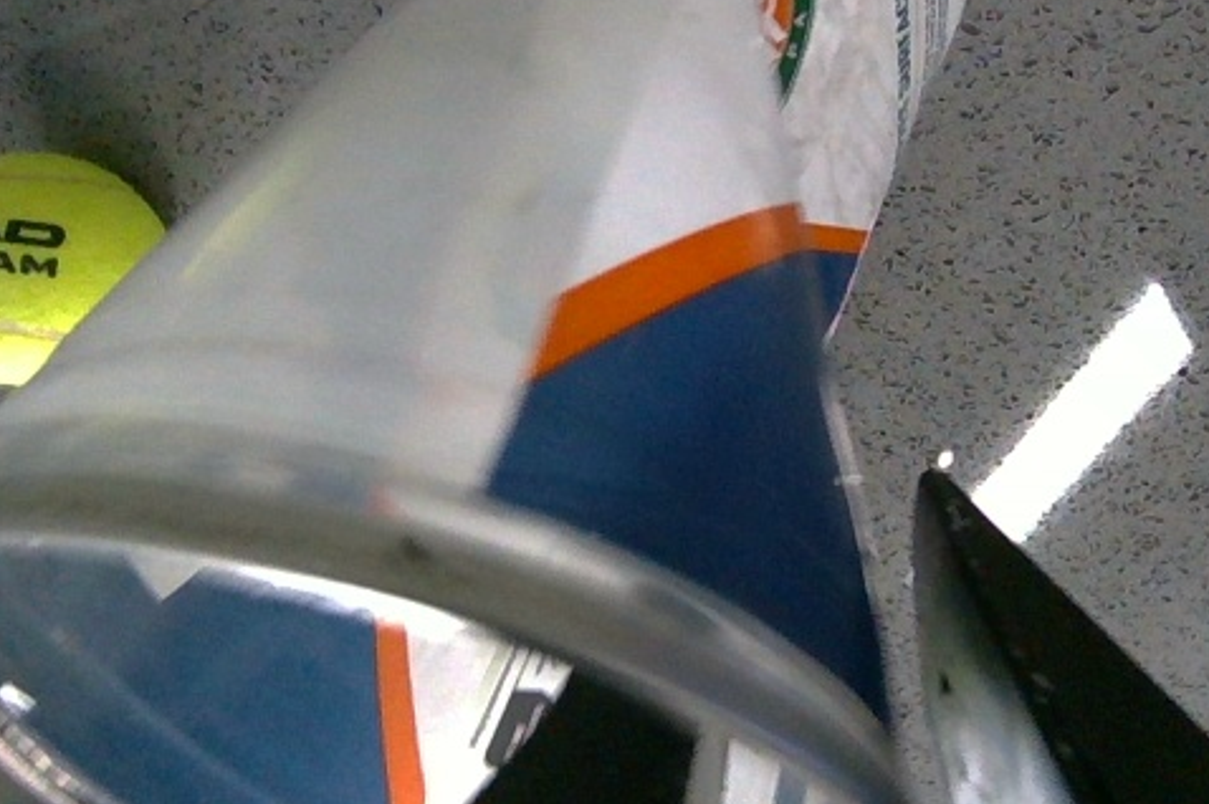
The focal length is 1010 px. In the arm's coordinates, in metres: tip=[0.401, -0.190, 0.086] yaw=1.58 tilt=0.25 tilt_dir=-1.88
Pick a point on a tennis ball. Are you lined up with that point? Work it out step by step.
Tennis ball: at (24, 238)
Spot straight below the gripper: (915, 100)
Error right in the image ≈ -0.222 m
Error up in the image ≈ -0.040 m
Image right, in the arm's axes = (cos(yaw), sin(yaw)) = (cos(1.58), sin(1.58)) = (-0.009, 1.000)
Image up, in the arm's axes = (-sin(yaw), cos(yaw)) = (-1.000, -0.009)
Move = error right × image right + error up × image up = -0.222 × (-0.009, 1.000) + (-0.040) × (-1.000, -0.009) = (0.042, -0.222) m
New position = tip + move = (0.401, -0.190) + (0.042, -0.222) = (0.443, -0.412) m
Length of the move = √(0.042² + (-0.222)²) = 0.226 m
Lined up (within 0.02 m)? 0.226 ≥ 0.02, so no
